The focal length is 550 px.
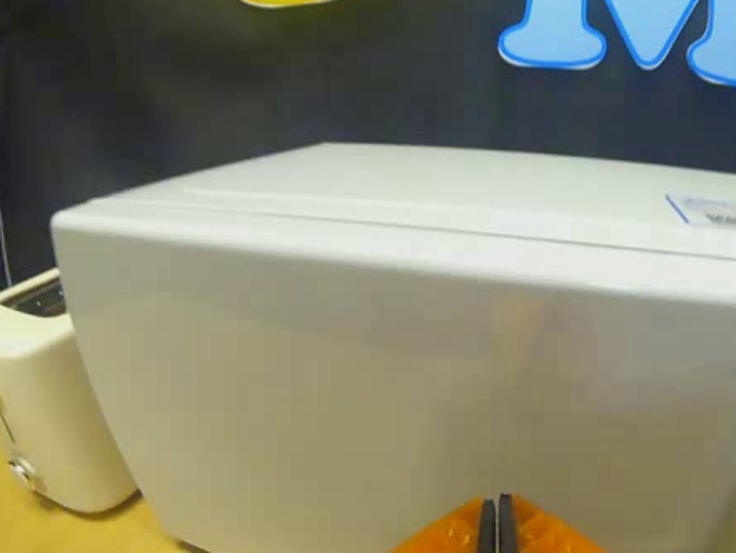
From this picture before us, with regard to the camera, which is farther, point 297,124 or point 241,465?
point 297,124

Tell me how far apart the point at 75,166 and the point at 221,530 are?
0.695 metres

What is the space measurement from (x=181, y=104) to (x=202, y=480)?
58.9 centimetres

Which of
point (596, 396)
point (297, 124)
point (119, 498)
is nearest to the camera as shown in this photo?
point (596, 396)

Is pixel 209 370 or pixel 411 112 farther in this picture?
pixel 411 112

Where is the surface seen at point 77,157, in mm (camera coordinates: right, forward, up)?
(-455, 735, 201)

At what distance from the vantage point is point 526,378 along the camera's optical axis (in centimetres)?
14.5

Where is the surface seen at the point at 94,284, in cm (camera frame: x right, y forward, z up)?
(-11.6, 20.9, -0.3)

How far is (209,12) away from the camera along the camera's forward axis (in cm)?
62.3

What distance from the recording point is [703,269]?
0.126 metres

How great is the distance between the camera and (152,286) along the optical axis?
0.192 m

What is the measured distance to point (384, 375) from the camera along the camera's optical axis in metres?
0.164

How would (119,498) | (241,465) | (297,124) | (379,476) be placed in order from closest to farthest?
(379,476) → (241,465) → (119,498) → (297,124)

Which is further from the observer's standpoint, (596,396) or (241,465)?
(241,465)

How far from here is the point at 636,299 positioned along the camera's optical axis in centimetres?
12.5

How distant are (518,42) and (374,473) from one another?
52.2cm

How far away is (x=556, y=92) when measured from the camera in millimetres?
526

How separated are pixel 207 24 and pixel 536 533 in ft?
2.387

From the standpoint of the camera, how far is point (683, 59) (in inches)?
18.26

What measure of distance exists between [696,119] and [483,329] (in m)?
0.501

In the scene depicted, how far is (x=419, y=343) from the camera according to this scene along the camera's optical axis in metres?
0.154

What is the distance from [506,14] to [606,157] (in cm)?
21.4

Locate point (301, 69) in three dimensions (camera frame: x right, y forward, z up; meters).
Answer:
(-0.091, 0.610, 0.279)
